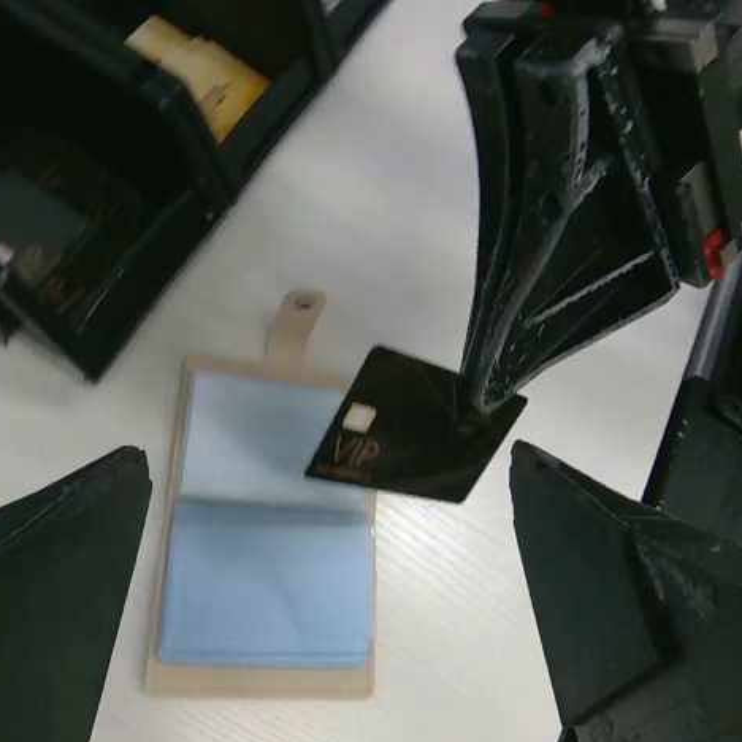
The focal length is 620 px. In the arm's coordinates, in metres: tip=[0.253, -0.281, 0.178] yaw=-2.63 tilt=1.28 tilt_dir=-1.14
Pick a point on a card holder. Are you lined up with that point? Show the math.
Card holder: pixel (270, 577)
Spot straight below the gripper: (242, 550)
Error right in the picture: about 0.014 m
Error up in the picture: about -0.012 m
Picture right, in the arm's axes = (cos(yaw), sin(yaw)) = (cos(-2.63), sin(-2.63)) = (-0.872, -0.490)
Picture up, in the arm's axes = (-sin(yaw), cos(yaw)) = (0.490, -0.872)
Move = error right * picture right + error up * picture up = 0.014 * (-0.872, -0.490) + (-0.012) * (0.490, -0.872) = (-0.018, 0.004) m
Target = tip + move = (0.253, -0.281) + (-0.018, 0.004) = (0.235, -0.277) m
Distance to move = sqrt((-0.018)^2 + 0.004^2) = 0.018 m
Lined up (within 0.02 m)? 0.018 < 0.02, so yes
